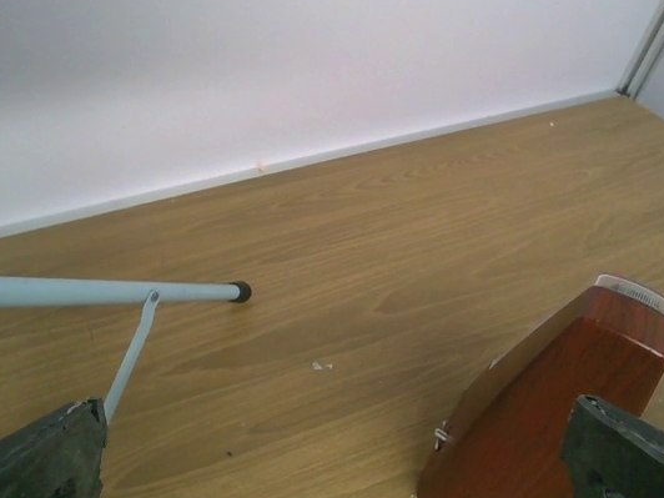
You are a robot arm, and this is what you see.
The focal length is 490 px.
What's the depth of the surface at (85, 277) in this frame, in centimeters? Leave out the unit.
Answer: 45.8
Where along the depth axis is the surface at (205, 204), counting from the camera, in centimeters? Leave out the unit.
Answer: 53.8
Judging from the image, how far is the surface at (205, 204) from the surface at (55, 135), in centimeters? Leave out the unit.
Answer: 15.9
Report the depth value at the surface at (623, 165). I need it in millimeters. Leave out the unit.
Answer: 634
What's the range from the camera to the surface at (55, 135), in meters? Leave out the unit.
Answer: 0.478
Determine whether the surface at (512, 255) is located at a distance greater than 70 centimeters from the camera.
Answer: no
